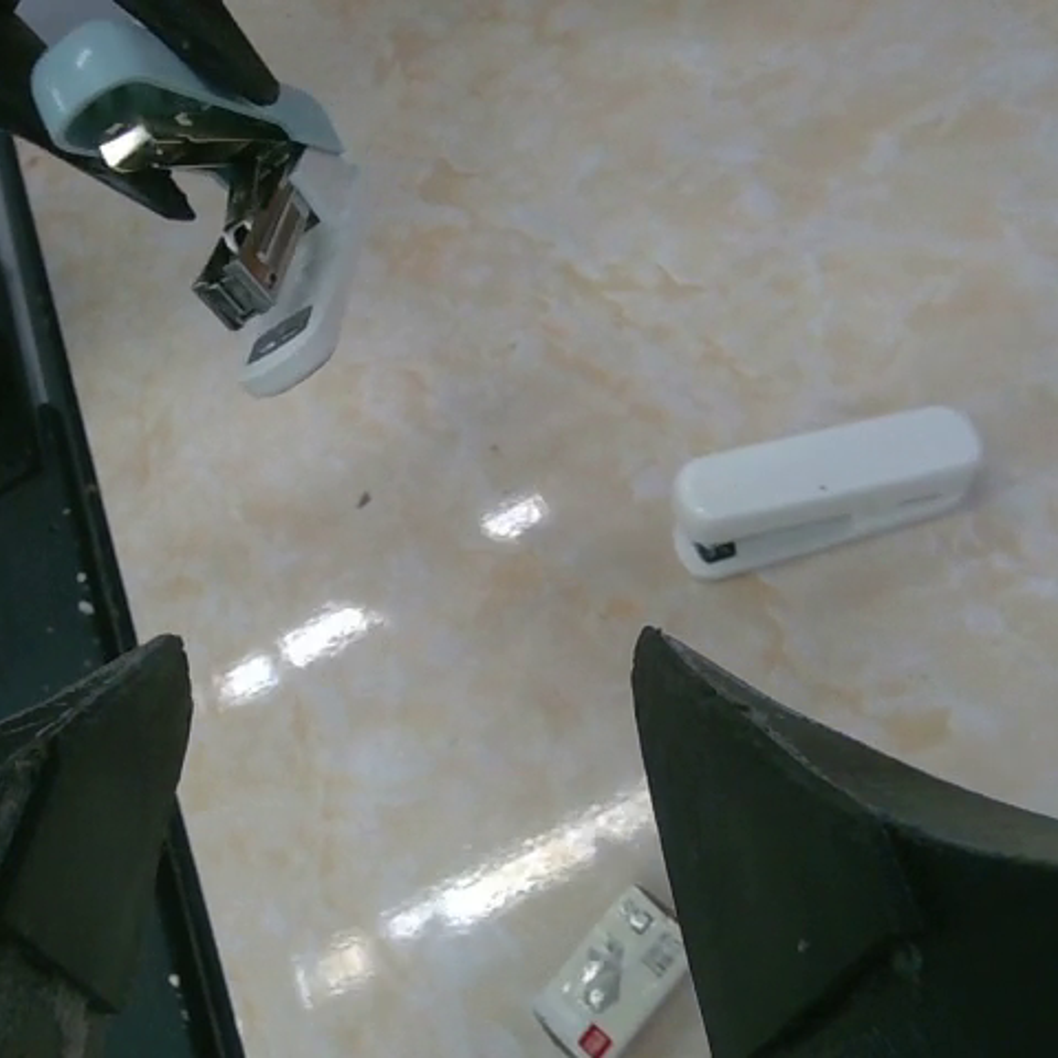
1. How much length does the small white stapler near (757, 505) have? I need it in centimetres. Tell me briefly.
Around 10.3 centimeters, longest side.
